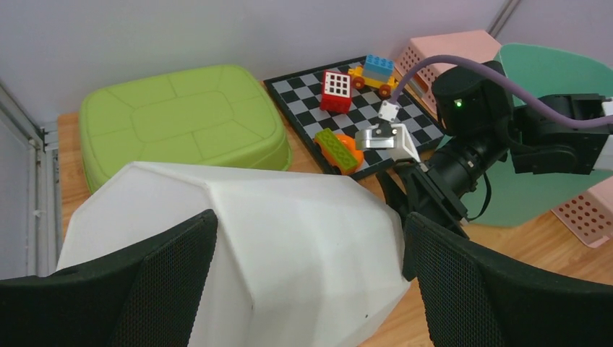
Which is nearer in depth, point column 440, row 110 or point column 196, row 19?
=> Point column 440, row 110.
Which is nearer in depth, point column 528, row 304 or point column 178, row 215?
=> Point column 528, row 304.
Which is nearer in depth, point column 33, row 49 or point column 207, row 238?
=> Point column 207, row 238.
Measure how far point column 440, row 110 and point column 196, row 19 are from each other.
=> 466 mm.
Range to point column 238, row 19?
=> 600 mm.
